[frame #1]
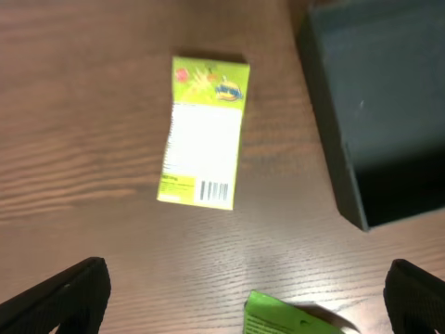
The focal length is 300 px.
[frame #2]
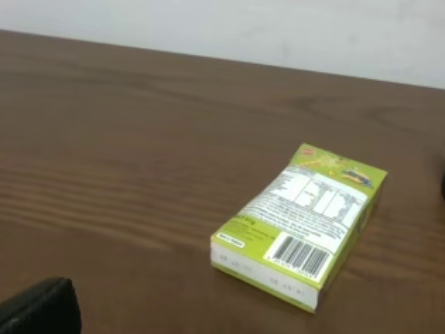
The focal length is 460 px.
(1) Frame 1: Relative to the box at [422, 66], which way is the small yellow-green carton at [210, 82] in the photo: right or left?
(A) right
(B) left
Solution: B
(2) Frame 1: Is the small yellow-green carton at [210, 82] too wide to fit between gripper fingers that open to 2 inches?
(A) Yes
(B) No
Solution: A
